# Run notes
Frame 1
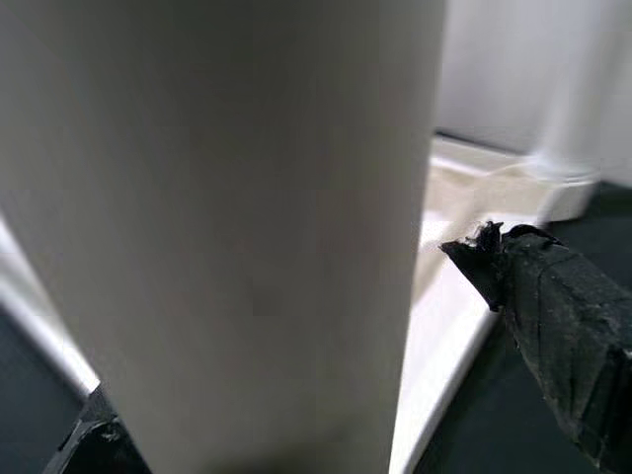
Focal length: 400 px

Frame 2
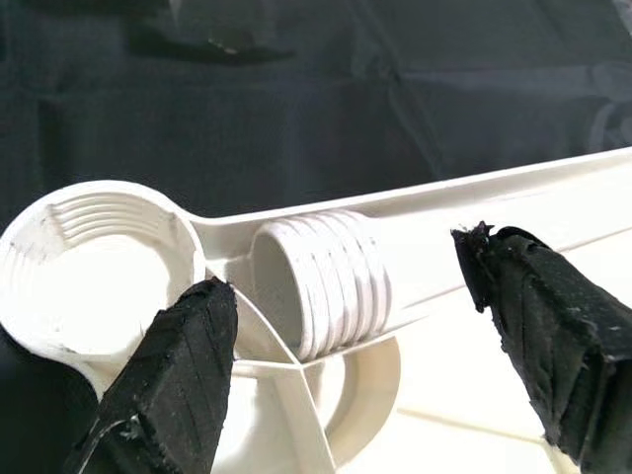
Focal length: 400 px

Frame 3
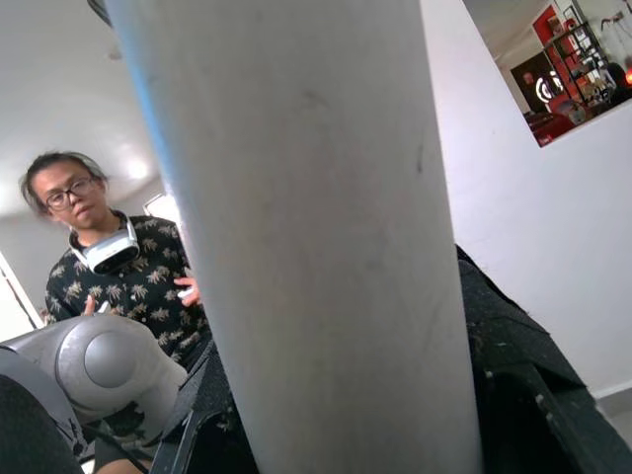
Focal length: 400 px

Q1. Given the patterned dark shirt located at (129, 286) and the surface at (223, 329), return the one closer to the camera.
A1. surface at (223, 329)

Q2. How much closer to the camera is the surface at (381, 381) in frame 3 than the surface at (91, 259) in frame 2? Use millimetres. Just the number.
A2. 76

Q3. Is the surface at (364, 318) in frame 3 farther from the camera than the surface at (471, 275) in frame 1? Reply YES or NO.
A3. NO.

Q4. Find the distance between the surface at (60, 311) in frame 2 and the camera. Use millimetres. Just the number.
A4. 121

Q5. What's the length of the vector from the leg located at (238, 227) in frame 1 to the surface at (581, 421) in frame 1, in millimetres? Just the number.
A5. 64

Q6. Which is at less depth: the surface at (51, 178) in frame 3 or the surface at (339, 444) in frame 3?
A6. surface at (339, 444) in frame 3

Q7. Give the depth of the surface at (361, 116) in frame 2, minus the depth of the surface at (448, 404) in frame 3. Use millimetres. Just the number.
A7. 165

